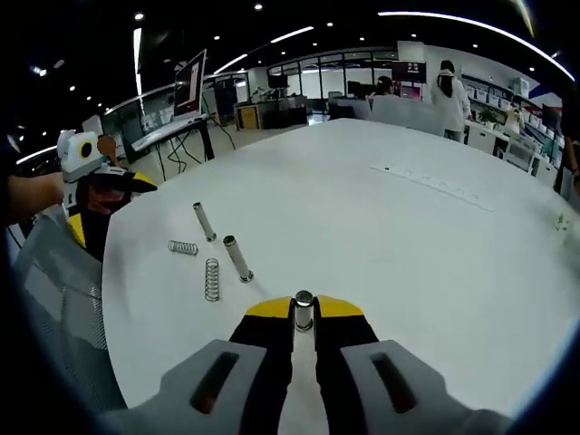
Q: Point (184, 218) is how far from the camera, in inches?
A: 12.0
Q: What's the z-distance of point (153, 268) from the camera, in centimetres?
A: 20.8
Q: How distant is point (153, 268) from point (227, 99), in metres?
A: 5.842
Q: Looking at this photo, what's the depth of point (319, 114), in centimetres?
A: 465.3
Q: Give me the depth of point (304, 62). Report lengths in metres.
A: 4.380
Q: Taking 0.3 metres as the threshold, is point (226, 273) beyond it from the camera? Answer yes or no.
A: no
